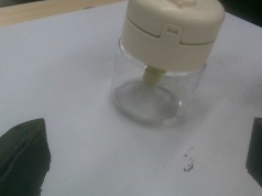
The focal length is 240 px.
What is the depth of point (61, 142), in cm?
21.1
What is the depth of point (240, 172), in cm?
22.2
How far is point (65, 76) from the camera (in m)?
0.277
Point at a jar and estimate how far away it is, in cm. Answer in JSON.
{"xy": [166, 48], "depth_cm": 17.9}
